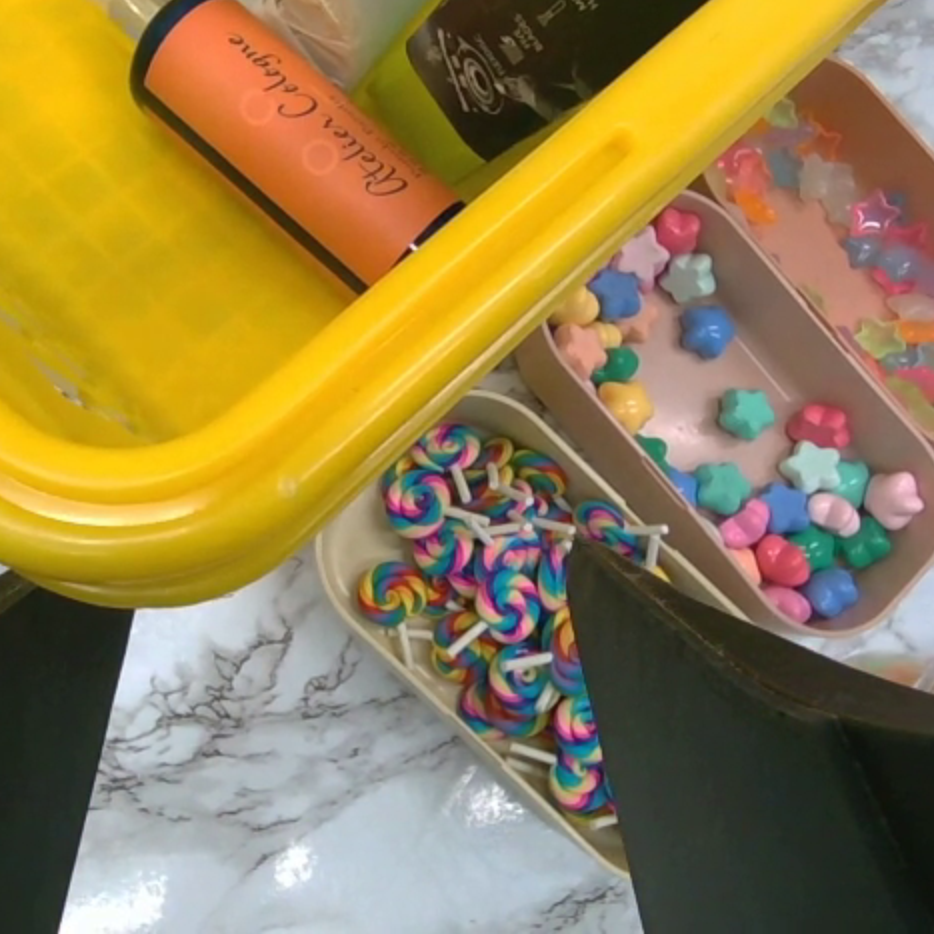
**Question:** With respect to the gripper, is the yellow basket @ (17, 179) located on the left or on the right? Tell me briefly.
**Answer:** I'm going with left.

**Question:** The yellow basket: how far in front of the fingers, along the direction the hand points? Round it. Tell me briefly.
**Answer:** About 8 inches.

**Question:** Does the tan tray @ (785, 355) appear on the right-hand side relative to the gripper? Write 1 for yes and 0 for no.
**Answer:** 1

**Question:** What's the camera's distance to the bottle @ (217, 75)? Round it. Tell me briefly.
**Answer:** Roughly 11 inches.

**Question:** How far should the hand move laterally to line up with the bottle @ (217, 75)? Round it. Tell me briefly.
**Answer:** About 2 inches left.

